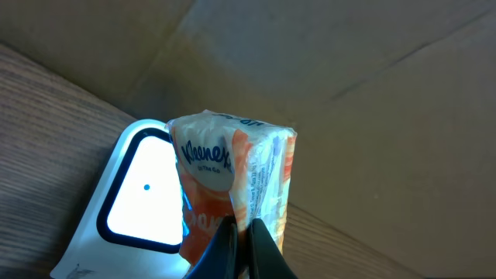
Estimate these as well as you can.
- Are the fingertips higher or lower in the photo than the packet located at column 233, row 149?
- Lower.
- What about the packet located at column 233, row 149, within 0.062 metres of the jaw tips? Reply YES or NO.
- YES.
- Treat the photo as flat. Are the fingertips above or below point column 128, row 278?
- Above.
